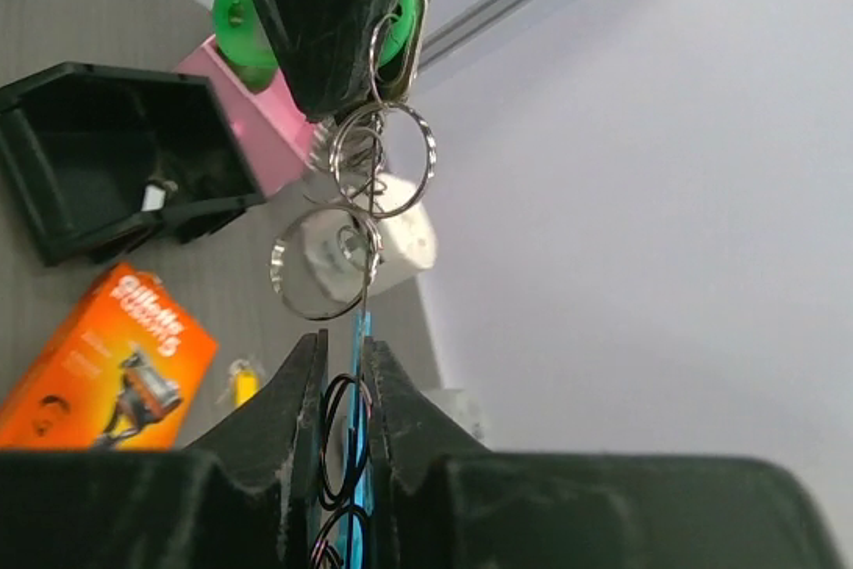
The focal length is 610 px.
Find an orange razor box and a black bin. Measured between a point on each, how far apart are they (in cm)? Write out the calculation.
Orange razor box: pixel (114, 379), depth ≈ 39.9 cm
Black bin: pixel (80, 133), depth ≈ 48.0 cm
Offset in the image plane ≈ 18.9 cm
Depth offset = 48.0 − 39.9 = 8.1 cm
Total distance = √(offset in the image plane² + depth offset²) = √(18.9² + 8.1²) = 20.6 cm
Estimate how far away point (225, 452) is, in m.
0.078
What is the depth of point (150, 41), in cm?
59.6
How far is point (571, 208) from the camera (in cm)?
75.7
